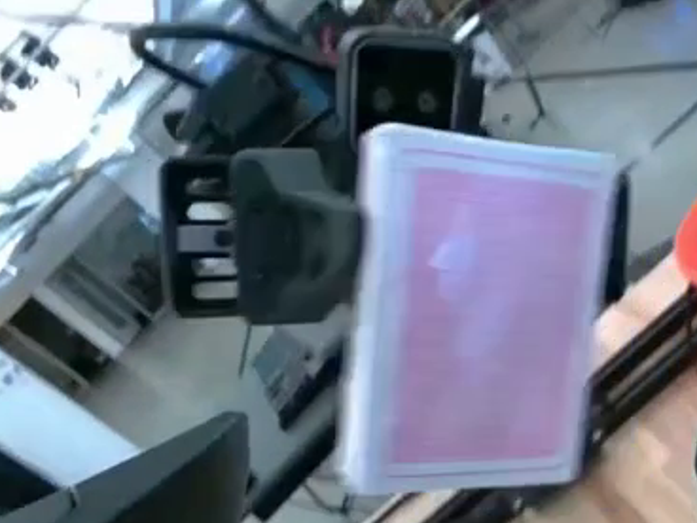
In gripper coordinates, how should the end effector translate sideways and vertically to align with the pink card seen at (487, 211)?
0.6 centimetres right, 3.2 centimetres up
